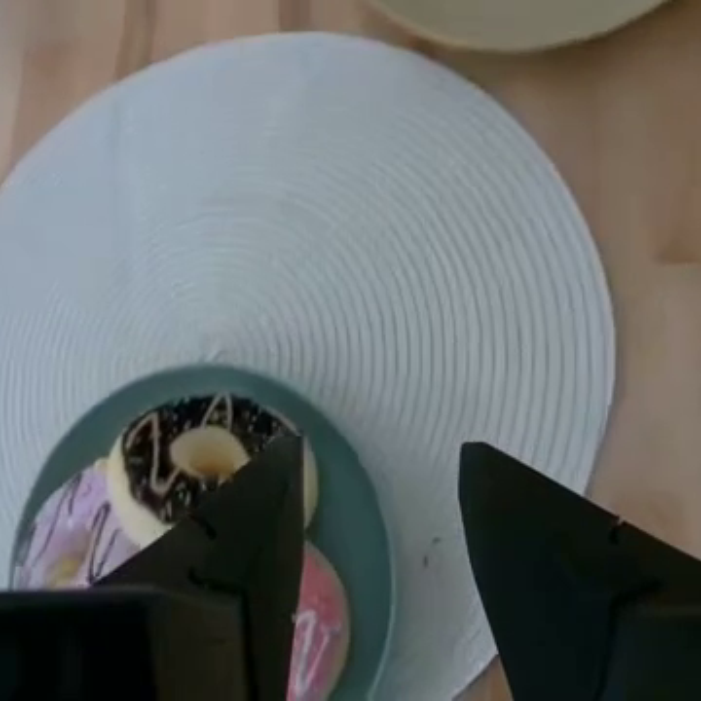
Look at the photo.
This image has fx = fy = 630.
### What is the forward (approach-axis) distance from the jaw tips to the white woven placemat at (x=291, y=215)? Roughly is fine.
The approach-axis offset between the TCP and the white woven placemat at (x=291, y=215) is 23 cm.

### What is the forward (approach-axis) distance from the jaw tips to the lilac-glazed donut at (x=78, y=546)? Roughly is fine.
The approach-axis offset between the TCP and the lilac-glazed donut at (x=78, y=546) is 12 cm.

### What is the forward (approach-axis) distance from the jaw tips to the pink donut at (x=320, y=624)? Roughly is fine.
The approach-axis offset between the TCP and the pink donut at (x=320, y=624) is 10 cm.

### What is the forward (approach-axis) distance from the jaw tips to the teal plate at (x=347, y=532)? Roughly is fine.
The approach-axis offset between the TCP and the teal plate at (x=347, y=532) is 13 cm.

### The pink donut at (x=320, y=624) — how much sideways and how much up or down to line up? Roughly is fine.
Relative to where the gripper currently aims, the pink donut at (x=320, y=624) lies 2 cm to the left and 13 cm down.

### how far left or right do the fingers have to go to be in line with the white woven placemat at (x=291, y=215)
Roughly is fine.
The off-center distance of the white woven placemat at (x=291, y=215) from the gripper centerline is 3 cm to the left.

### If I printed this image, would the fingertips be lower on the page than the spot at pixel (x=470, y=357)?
Yes.

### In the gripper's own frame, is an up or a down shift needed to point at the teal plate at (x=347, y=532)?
For pointing at the teal plate at (x=347, y=532), the required vertical shift in the gripper's own frame is down.

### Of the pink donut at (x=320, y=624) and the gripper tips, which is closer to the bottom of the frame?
The pink donut at (x=320, y=624) is nearer the bottom of the frame than the gripper tips.

